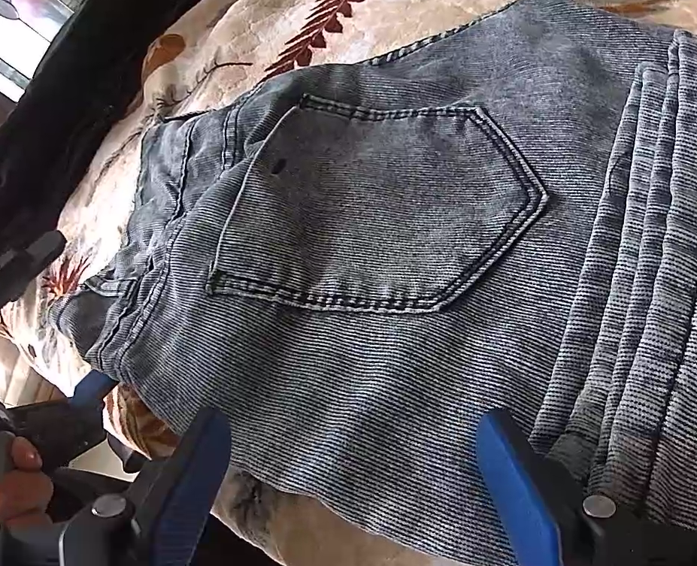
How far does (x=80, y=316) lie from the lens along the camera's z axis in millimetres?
231

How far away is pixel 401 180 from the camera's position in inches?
7.18

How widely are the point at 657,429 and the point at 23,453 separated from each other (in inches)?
10.26

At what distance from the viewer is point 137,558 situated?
0.208 ft

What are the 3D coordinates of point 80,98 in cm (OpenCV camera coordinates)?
(-32.4, -22.5, 46.1)

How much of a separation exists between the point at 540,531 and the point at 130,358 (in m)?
0.183

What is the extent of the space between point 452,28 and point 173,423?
26.1 cm

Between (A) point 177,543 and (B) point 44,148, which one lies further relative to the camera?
(B) point 44,148

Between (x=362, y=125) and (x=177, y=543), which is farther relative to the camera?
(x=362, y=125)

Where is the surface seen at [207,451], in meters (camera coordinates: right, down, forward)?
(-0.034, 0.040, 0.101)

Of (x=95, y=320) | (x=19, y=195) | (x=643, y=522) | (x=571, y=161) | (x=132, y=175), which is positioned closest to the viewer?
(x=643, y=522)

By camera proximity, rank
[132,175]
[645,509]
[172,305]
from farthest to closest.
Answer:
[132,175], [172,305], [645,509]

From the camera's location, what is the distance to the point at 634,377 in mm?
104

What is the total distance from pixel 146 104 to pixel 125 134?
4.3 cm

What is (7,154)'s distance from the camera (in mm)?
422

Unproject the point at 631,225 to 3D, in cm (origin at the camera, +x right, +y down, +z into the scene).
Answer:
(9.0, -1.9, 12.6)

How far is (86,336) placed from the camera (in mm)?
220

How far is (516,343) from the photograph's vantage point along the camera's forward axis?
0.453ft

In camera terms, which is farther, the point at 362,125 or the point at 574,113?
the point at 362,125

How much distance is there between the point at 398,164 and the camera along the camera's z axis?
0.186 meters

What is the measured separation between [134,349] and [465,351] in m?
0.147

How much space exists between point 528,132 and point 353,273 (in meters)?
0.088

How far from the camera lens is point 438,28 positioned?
0.251 m
